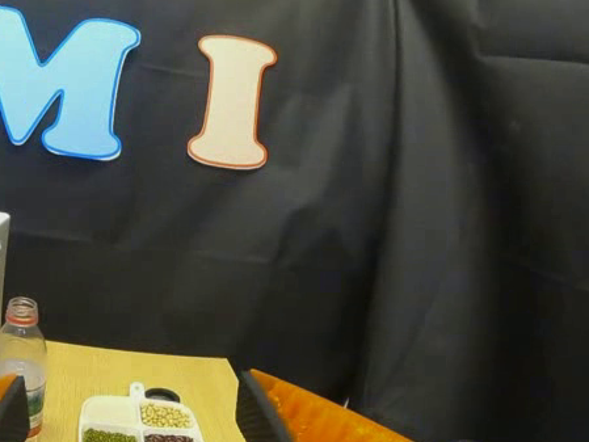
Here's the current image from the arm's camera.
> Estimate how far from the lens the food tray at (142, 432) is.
Approximately 46.8 cm.
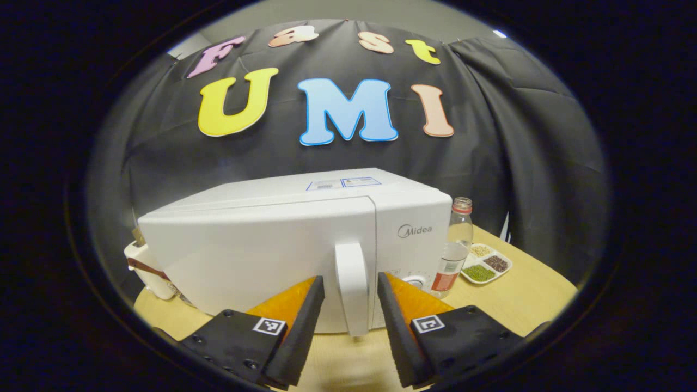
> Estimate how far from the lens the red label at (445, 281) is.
Approximately 25.3 cm.
